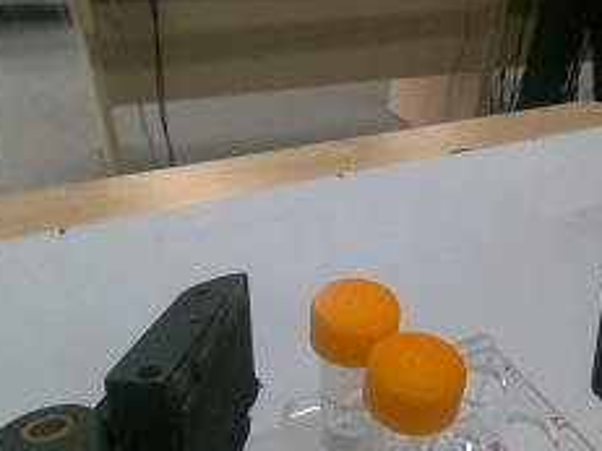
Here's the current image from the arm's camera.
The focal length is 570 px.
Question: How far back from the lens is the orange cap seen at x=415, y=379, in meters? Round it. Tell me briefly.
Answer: The distance between the lens and the orange cap seen at x=415, y=379 is 0.11 meters.

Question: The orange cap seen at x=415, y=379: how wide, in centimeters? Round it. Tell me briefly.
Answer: The breadth of the orange cap seen at x=415, y=379 is about 2 centimeters.

